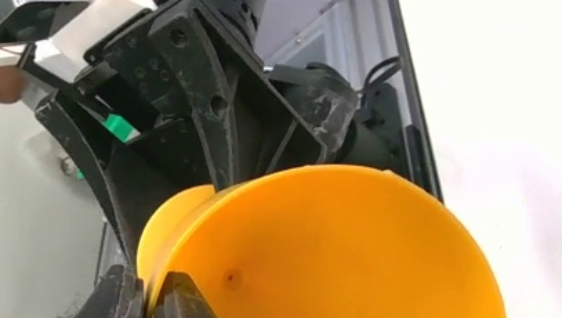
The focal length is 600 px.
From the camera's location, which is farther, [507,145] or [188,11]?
[507,145]

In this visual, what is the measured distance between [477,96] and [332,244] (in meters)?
0.443

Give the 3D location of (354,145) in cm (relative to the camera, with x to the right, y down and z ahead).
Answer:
(6.0, -1.1, 54.3)

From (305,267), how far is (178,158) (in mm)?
167

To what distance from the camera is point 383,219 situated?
155 millimetres

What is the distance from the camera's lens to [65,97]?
0.287 metres

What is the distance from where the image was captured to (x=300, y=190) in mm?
152

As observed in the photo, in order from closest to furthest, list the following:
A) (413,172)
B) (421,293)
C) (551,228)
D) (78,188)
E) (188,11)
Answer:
(421,293) → (188,11) → (551,228) → (413,172) → (78,188)

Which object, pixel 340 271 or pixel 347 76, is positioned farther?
pixel 347 76

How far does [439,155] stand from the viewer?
56.3 centimetres

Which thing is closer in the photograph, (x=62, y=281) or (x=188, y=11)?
(x=188, y=11)

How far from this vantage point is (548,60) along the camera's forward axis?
1.740 ft

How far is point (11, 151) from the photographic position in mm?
2511

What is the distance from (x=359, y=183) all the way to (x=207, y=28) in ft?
0.425

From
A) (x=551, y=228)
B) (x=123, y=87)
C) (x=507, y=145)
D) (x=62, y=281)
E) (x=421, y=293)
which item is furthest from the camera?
(x=62, y=281)

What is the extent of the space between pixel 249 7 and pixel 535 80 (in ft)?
0.953

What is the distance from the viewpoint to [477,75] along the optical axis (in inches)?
22.77

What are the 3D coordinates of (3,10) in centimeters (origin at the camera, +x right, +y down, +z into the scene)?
(-11.6, -6.3, 23.9)

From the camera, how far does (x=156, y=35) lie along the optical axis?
0.249m

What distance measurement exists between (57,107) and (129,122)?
0.039 meters

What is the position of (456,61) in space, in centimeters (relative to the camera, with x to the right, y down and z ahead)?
(15.8, -8.9, 60.5)

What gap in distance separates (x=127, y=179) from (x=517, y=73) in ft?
1.229

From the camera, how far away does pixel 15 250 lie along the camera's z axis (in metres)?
2.275
